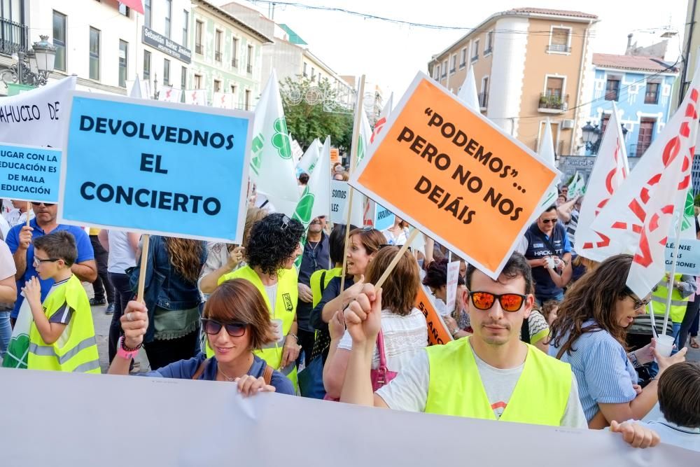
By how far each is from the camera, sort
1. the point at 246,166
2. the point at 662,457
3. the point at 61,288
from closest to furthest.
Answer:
the point at 662,457 < the point at 246,166 < the point at 61,288

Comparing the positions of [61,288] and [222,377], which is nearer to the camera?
[222,377]

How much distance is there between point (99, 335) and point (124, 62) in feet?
67.1

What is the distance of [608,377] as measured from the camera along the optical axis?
2256 millimetres

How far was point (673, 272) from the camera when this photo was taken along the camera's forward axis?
3.09 meters

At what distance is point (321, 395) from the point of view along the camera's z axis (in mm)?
2854

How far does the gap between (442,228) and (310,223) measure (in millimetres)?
3536

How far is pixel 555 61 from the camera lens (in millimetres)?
38406

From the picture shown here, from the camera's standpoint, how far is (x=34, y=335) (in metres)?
3.01

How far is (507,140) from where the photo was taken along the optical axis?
1973 mm

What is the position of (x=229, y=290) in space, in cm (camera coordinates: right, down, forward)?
(-50, 24, 234)

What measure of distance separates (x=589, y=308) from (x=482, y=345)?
3.05 ft

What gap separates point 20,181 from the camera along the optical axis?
3.85 meters

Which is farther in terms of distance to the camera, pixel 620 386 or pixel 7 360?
pixel 7 360

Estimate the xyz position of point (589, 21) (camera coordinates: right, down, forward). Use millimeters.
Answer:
(16178, -14355, 37625)

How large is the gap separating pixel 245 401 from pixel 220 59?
1326 inches

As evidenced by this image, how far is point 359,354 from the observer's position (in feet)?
5.91

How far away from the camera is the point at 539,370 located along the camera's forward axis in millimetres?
1907

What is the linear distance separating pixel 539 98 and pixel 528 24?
508 cm

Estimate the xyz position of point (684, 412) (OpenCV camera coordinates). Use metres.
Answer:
(1.19, 0.64, 1.97)

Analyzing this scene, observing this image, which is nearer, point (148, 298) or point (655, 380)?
point (655, 380)

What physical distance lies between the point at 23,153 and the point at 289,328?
229 centimetres

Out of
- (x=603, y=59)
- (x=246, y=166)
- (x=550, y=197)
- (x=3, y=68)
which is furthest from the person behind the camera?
(x=603, y=59)
